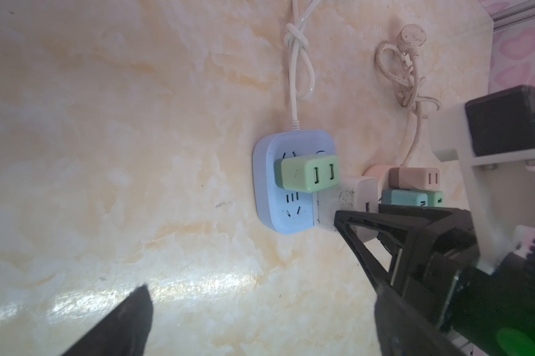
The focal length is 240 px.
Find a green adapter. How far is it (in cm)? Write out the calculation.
Pixel: (304, 173)
Edges: (275, 176), (339, 171)
Apparent span = sqrt((339 - 275)^2 + (176 - 171)^2) = 64 px
True span: about 5.8 cm
Distance from the camera = focal length * true span / apparent span = 240 * 5.8 / 64 = 21.8 cm
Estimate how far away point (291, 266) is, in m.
0.283
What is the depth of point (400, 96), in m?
0.386
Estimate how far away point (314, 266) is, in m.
0.302
